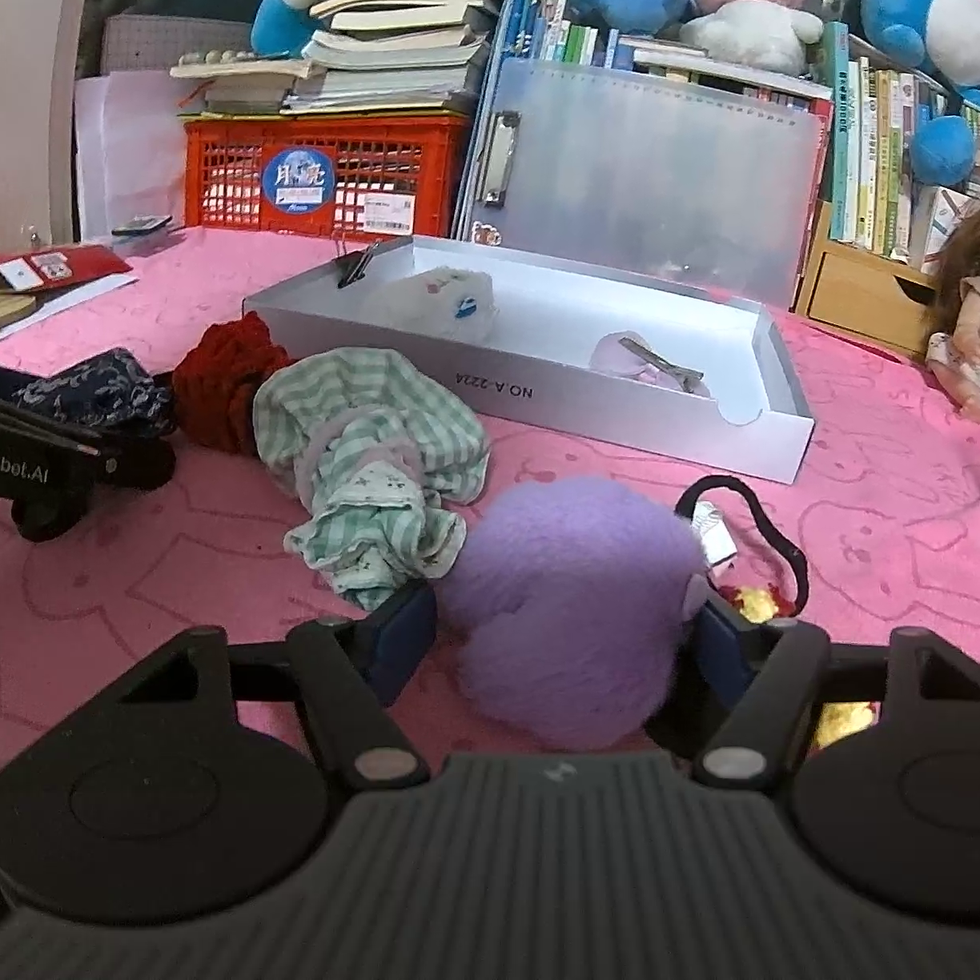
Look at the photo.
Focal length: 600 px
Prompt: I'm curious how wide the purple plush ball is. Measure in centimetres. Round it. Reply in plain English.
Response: 5 cm wide.

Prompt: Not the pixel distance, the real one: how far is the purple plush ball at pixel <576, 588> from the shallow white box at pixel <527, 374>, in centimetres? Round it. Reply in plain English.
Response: Just about 16 cm.

